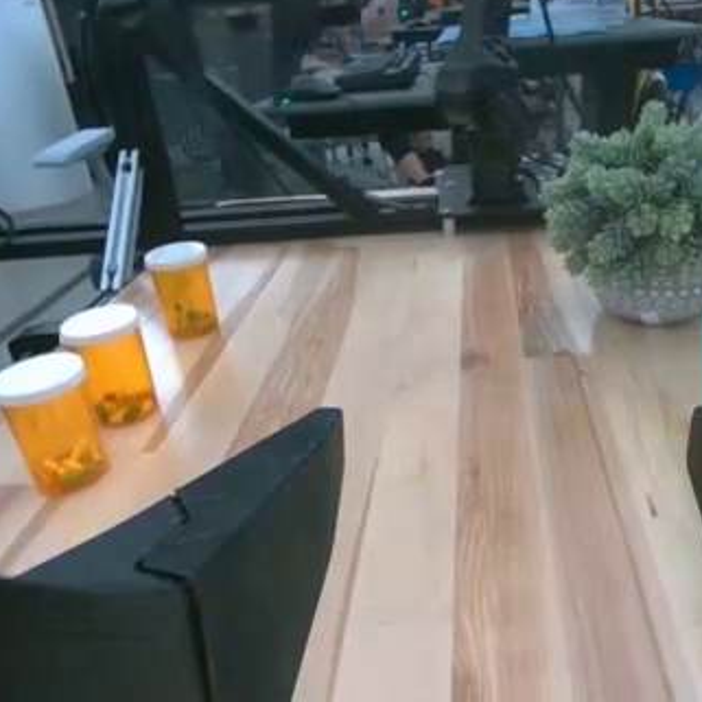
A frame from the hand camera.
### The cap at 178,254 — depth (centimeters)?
55.3 cm

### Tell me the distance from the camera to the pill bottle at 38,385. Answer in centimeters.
35.4 cm

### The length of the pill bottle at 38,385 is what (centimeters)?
7.3 cm

